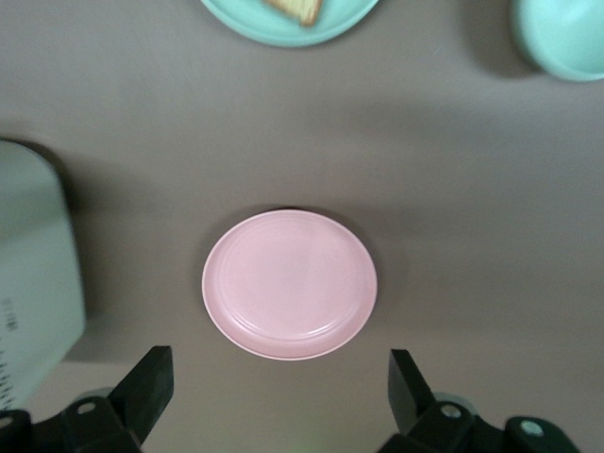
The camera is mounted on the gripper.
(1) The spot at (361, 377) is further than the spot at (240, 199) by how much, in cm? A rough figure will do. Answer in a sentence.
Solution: The spot at (361, 377) sits deeper in the scene than the spot at (240, 199), by 10 cm.
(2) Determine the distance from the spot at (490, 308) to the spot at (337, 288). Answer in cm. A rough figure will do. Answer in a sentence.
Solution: A string stretched from the spot at (490, 308) to the spot at (337, 288) would measure 20 cm.
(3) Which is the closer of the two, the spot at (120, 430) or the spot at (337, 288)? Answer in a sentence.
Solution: Between the spot at (120, 430) and the spot at (337, 288), the one more in the foreground is the spot at (120, 430).
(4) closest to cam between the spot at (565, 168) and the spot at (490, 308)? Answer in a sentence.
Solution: Comparing the spot at (565, 168) and the spot at (490, 308), the smaller distance from the camera belongs to the spot at (565, 168).
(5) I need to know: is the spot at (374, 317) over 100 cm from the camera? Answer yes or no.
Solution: no
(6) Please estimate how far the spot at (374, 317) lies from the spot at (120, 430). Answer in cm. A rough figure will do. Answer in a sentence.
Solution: As the crow flies, the spot at (374, 317) to the spot at (120, 430) is 41 cm.
